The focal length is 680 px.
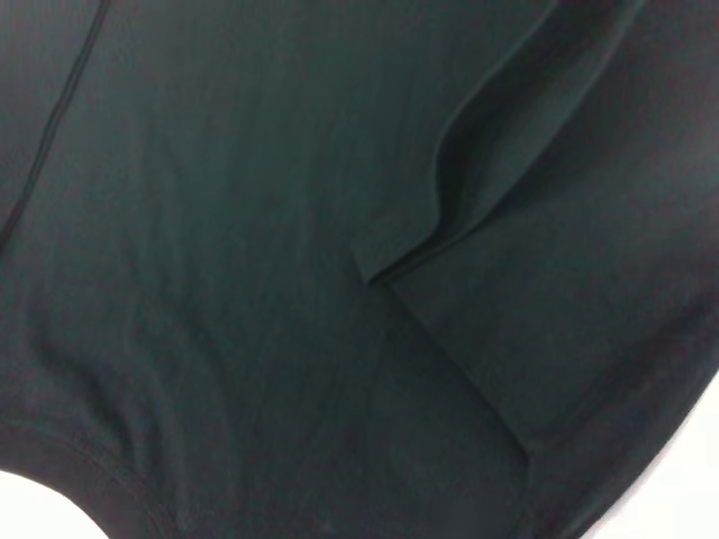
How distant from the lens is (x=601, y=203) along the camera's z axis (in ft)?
0.752

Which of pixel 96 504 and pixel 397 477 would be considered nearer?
pixel 397 477

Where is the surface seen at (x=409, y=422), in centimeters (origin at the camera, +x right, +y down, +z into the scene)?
(1.5, 5.4, 24.0)

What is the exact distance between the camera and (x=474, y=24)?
268 mm

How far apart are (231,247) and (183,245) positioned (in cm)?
2.7

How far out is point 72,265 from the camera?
33.7cm

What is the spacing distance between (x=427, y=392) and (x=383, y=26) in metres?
0.154

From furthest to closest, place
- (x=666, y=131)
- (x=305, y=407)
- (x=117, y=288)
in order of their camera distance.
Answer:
(x=117, y=288) > (x=305, y=407) > (x=666, y=131)

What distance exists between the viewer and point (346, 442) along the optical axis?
248 mm

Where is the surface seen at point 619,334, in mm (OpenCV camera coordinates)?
(80, 20, 218)

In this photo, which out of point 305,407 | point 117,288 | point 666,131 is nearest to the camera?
point 666,131

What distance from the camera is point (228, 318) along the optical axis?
28.9cm

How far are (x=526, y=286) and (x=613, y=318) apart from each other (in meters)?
0.030

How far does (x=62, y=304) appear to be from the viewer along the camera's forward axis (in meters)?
0.332

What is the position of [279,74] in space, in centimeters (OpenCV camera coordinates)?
(-3.9, -8.7, 30.3)

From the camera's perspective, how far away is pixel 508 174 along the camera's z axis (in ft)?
0.789

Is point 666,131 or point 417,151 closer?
point 666,131

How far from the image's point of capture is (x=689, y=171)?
0.715 ft

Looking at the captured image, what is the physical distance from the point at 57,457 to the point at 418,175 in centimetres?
20.5

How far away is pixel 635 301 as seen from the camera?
0.715ft

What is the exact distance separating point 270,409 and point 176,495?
0.168 ft

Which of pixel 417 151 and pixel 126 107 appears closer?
pixel 417 151

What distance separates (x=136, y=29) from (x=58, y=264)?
0.128 metres
